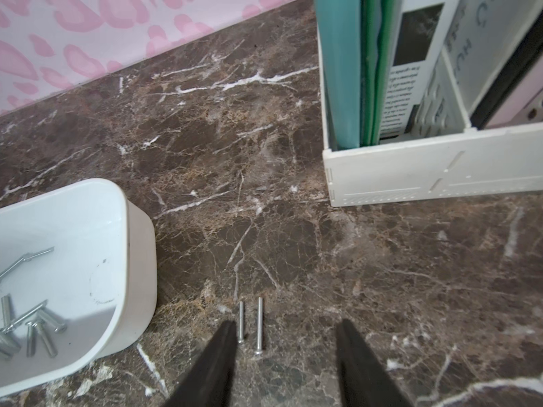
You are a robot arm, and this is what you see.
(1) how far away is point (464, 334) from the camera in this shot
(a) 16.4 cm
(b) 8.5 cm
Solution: (a) 16.4 cm
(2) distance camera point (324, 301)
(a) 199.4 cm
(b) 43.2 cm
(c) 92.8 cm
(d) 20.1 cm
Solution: (d) 20.1 cm
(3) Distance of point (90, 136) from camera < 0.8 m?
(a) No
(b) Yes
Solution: (b) Yes
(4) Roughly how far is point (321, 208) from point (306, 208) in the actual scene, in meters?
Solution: 0.016 m.
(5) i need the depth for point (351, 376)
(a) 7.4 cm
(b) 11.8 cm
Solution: (a) 7.4 cm
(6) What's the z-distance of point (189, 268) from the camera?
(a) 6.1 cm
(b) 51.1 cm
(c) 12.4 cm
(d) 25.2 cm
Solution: (d) 25.2 cm
